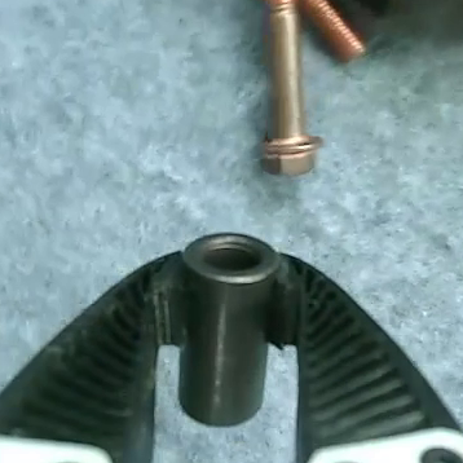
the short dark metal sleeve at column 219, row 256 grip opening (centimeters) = 1.6
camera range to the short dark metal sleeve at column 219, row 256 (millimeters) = 118
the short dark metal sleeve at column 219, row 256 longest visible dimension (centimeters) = 3.8
